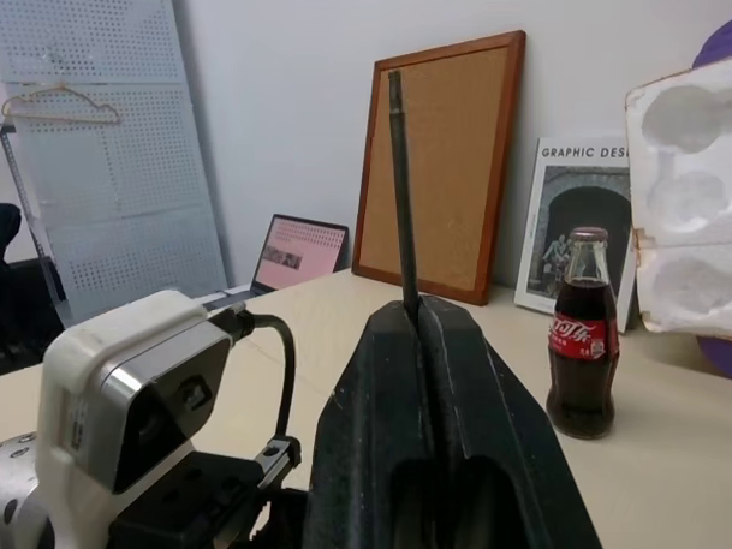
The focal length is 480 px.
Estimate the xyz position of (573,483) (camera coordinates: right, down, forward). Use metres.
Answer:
(0.026, 0.027, 0.060)

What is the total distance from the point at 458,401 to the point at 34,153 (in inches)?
58.32

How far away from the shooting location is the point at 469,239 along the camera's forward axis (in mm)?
698

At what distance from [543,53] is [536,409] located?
68.4cm

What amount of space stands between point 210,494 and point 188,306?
62 mm

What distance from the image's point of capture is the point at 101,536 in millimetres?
144

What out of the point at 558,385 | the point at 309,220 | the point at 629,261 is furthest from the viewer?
the point at 309,220

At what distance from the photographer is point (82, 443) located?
0.426 ft

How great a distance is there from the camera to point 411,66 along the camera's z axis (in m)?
0.760

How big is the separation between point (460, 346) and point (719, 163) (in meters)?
0.494

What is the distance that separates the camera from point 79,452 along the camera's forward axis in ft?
0.431

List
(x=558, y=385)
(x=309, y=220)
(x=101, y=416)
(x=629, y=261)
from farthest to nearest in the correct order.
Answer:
1. (x=309, y=220)
2. (x=629, y=261)
3. (x=558, y=385)
4. (x=101, y=416)

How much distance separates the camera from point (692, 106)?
445 mm

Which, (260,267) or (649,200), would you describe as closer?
(649,200)

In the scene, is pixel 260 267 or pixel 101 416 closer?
pixel 101 416

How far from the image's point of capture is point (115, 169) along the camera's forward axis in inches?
52.14

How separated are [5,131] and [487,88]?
123.3 centimetres

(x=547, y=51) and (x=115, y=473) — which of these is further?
(x=547, y=51)

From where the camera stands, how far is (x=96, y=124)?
50.08 inches

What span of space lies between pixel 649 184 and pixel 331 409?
510 millimetres

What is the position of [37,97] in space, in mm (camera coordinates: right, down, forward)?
(-839, -452, 1190)

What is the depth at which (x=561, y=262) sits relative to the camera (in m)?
0.621

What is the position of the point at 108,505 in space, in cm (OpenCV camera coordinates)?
(-7.9, 7.1, 14.4)
